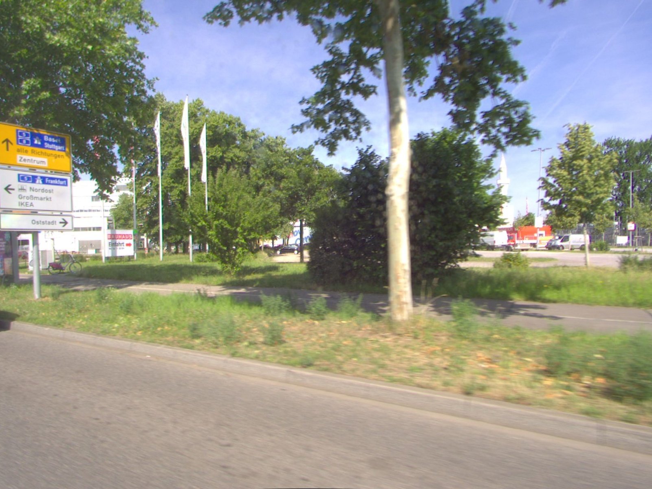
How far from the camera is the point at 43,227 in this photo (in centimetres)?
1161

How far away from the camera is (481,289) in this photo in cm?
1156

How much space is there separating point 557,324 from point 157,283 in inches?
573

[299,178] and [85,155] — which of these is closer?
[85,155]

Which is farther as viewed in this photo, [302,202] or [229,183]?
[302,202]

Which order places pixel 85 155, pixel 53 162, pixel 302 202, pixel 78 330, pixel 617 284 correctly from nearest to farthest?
1. pixel 78 330
2. pixel 617 284
3. pixel 53 162
4. pixel 85 155
5. pixel 302 202

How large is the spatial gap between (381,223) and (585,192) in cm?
1075

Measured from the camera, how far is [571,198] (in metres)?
18.5

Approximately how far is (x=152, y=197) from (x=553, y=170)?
5007 centimetres

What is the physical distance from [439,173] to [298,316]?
6.96 meters

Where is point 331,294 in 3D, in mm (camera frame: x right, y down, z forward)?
(145, 1506, 12441)

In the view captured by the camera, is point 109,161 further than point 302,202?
No

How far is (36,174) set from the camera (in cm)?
1147

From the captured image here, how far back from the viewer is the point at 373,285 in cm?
1356

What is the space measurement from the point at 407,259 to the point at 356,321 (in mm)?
2242

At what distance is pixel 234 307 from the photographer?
30.5 feet

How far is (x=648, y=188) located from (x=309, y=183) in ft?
290

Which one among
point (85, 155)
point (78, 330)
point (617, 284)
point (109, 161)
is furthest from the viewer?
point (85, 155)

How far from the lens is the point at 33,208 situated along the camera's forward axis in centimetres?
1140

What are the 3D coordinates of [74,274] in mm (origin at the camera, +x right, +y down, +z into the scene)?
(-13601, 1583, 20972)

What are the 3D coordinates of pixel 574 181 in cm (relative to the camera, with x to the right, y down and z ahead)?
(1096, -268, 1830)

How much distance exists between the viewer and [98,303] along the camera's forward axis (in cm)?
1025

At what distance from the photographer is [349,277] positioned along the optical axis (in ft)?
47.7
